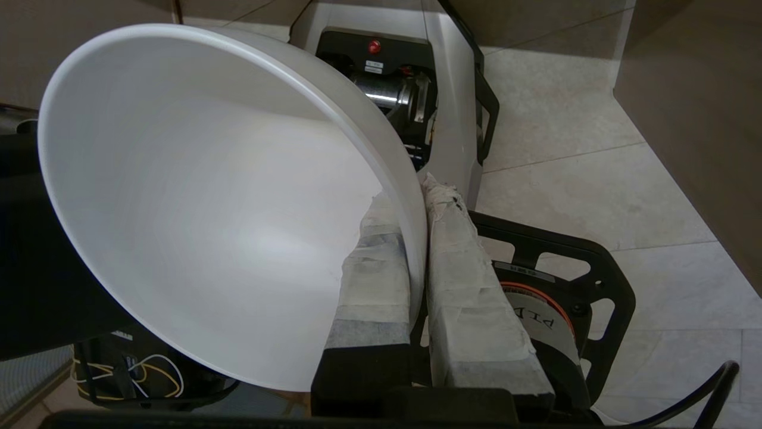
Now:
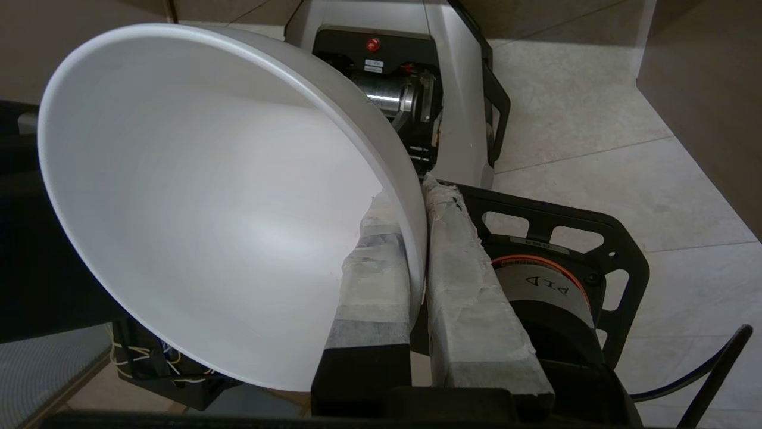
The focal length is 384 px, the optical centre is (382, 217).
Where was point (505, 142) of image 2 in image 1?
[493, 143]
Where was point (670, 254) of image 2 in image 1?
[642, 252]
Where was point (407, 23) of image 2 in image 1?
[407, 28]
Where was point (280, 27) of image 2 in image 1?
[285, 28]
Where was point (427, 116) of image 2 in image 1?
[421, 116]
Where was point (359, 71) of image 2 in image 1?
[359, 71]
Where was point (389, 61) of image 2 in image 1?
[388, 63]
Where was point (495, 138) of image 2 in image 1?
[484, 138]
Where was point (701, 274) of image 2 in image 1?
[669, 271]
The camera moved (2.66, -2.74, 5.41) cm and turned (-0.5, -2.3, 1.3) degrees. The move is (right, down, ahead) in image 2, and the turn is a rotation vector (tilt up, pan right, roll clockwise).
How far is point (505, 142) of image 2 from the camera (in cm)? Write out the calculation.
Same point in image 1: (493, 143)
Lens distortion: small
Without the rotation = (493, 143) rotated by (0.5, 2.3, -1.3) degrees = (508, 136)
Disparity in y = 136 - 142 = -6 px, too small to triangulate
Depth ≈ 106.4 cm
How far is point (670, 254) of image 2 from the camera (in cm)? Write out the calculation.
Same point in image 1: (642, 252)
Lens distortion: small
Without the rotation = (642, 252) rotated by (0.5, 2.3, -1.3) degrees = (666, 243)
Disparity in y = 243 - 254 = -11 px
Pixels from centre = 243 - 217 = 26 px
Depth = (focal length * move down - pixels from centre * move ahead) / disparity = (384 * (-2.74) - 26 * 5.41) / (-11) = (-1052.16 - 140.66) / (-11) = -1192.82 / (-11) = 108.4 cm
